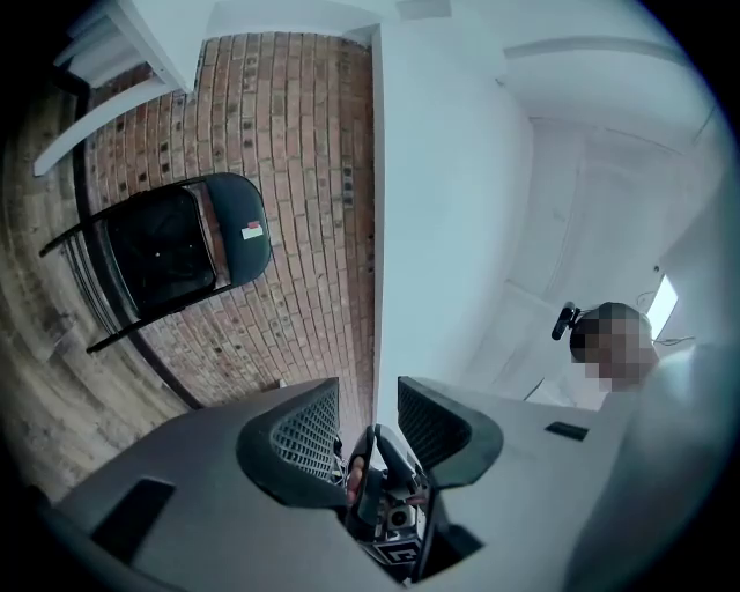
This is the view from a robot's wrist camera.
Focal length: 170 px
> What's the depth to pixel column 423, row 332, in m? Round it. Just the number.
1.3
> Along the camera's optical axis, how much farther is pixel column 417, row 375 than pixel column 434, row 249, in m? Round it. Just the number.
0.7
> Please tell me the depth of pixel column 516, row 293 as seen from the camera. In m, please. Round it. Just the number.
1.6
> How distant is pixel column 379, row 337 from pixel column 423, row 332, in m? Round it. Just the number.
0.4
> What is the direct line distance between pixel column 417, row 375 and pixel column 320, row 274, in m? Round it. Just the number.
1.4
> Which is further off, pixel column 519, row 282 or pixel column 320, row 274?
pixel column 519, row 282
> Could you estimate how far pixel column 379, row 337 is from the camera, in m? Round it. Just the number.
1.1
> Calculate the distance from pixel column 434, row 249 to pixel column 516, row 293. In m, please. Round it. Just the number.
1.5
